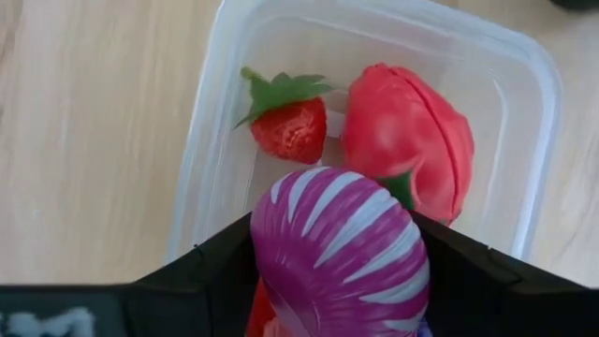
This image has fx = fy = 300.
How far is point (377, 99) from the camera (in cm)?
10.7
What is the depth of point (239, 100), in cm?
13.8
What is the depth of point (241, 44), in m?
0.136
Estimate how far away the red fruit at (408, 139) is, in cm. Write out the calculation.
Physical span ≈ 5.5 cm
Opposite edges: (348, 96), (469, 183)
Apparent span = √((469 - 348)² + (183 - 96)²) = 149 px
Depth = focal length × physical span / apparent span = 300 × 5.5 / 149 = 11.1 cm
